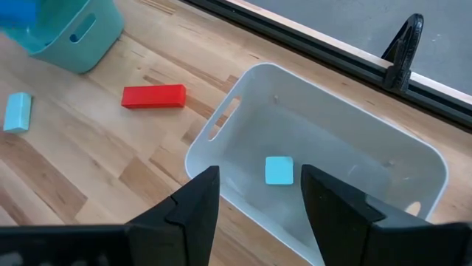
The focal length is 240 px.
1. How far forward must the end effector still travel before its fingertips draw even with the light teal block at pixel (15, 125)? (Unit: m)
It's 0.246m.
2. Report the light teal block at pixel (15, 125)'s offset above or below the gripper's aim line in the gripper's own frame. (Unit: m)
Move 0.059m down.
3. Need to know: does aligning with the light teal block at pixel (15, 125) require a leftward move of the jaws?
Yes.
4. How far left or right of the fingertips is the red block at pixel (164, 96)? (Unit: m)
That's 0.116m left.
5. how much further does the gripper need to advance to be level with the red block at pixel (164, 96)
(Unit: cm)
23.1cm from the fingertips.
